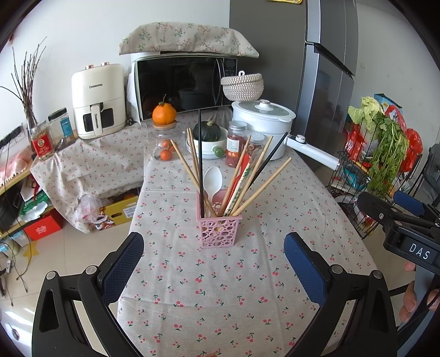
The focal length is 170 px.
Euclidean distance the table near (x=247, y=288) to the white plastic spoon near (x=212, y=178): 22.3 centimetres
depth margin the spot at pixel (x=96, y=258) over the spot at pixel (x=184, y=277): 28.4 centimetres
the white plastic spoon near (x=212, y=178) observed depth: 32.1 centimetres
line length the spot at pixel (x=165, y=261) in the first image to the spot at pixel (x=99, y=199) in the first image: 47.3 centimetres
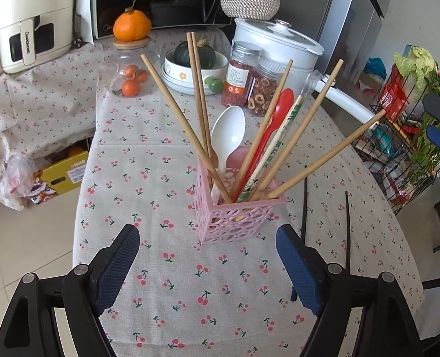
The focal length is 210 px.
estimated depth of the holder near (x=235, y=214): 19.9 centimetres
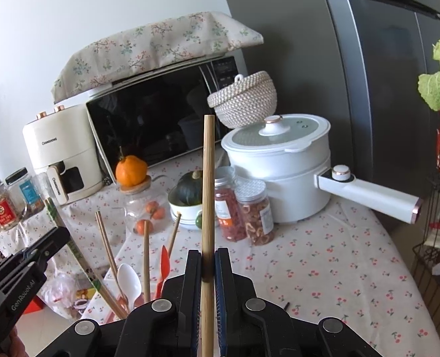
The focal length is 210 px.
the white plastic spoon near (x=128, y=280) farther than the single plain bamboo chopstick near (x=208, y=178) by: 16.1 centimetres
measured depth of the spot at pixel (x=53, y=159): 63.6 centimetres
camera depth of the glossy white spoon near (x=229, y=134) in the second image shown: 21.1 centimetres
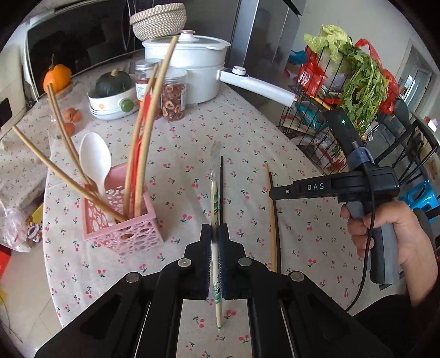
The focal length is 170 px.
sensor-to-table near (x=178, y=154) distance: 32.6 centimetres
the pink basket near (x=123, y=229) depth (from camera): 14.6 centimetres
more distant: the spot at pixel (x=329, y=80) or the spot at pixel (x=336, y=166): The spot at pixel (x=336, y=166)
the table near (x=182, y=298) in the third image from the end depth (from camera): 20.6 centimetres
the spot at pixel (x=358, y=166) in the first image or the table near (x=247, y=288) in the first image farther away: The spot at pixel (x=358, y=166) in the first image
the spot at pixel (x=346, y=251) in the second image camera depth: 27.8 centimetres
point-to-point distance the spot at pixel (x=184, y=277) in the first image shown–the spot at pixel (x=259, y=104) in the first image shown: 62.8 centimetres
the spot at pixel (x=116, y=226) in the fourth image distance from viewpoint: 13.2 centimetres
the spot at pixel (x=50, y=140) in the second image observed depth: 42.7 centimetres
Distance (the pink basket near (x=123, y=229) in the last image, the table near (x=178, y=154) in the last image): 20.9 centimetres
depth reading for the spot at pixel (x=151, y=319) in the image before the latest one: 6.6 centimetres
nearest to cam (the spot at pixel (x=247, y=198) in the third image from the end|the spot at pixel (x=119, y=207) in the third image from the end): The spot at pixel (x=247, y=198) in the third image from the end
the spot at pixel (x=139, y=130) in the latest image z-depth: 15.9 centimetres
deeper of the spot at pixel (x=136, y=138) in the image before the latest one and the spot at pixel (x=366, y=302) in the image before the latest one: The spot at pixel (x=136, y=138) in the image before the latest one
